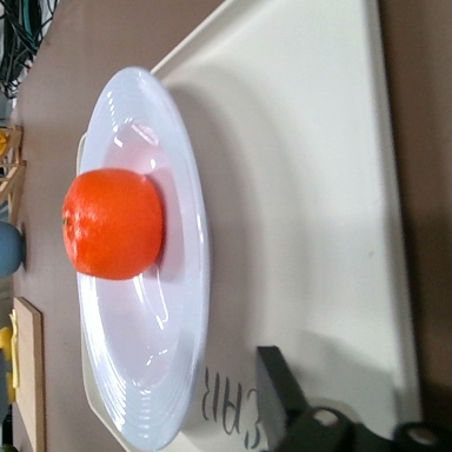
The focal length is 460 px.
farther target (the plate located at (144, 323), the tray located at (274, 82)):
plate
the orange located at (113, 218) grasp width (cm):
6
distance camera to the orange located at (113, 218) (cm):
27
